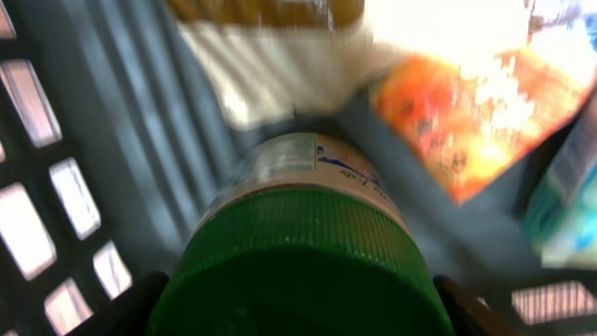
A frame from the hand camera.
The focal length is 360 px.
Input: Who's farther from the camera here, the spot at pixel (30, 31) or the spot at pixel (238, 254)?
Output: The spot at pixel (30, 31)
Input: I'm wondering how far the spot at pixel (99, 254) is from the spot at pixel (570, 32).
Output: About 17.2 cm
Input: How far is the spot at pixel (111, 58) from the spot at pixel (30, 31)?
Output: About 2.5 cm
